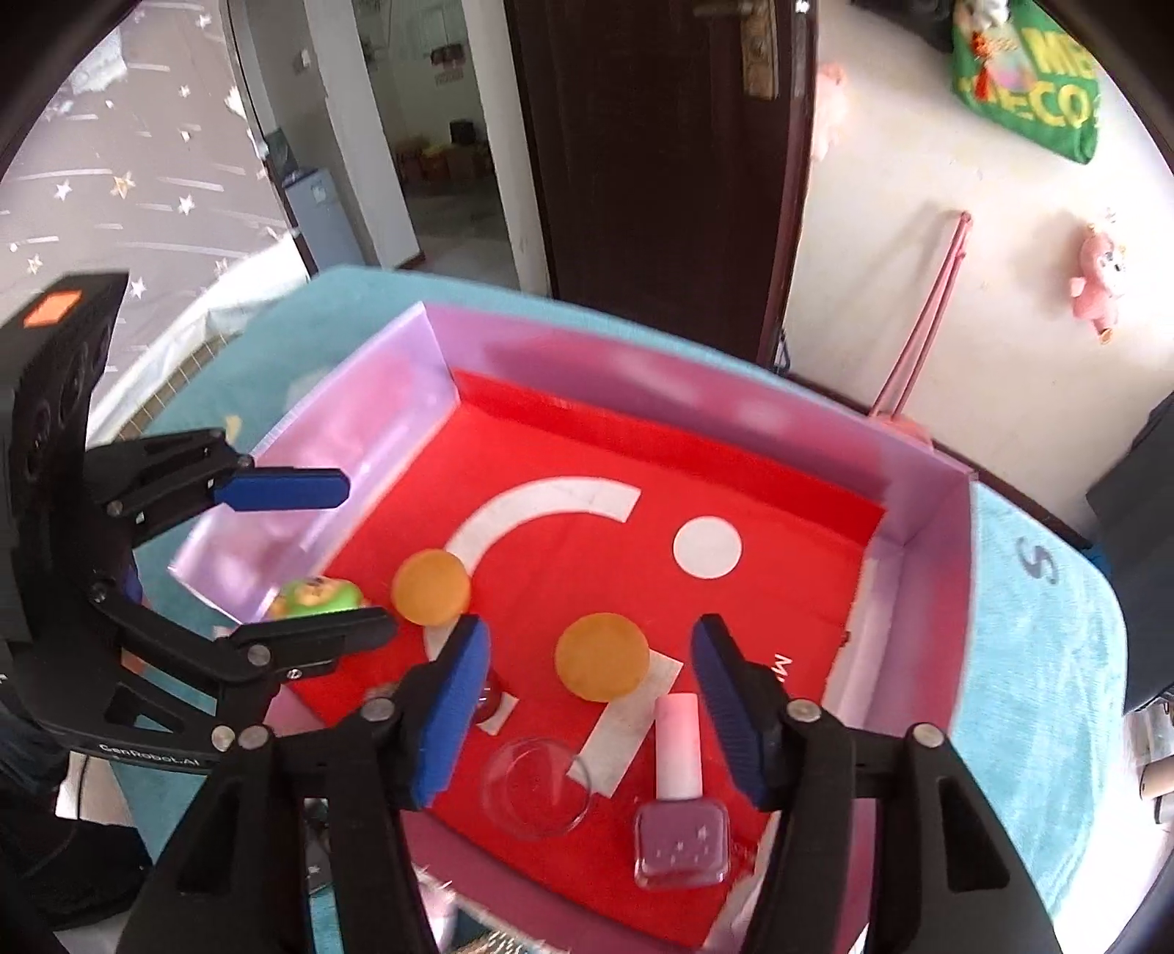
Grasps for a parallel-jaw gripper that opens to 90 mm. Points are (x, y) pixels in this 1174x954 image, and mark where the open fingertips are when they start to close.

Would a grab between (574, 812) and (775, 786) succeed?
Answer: Yes

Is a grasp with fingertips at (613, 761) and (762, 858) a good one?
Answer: Yes

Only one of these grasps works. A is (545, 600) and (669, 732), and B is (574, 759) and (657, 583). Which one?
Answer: B

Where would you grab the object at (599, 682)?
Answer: [[536, 682], [671, 641]]

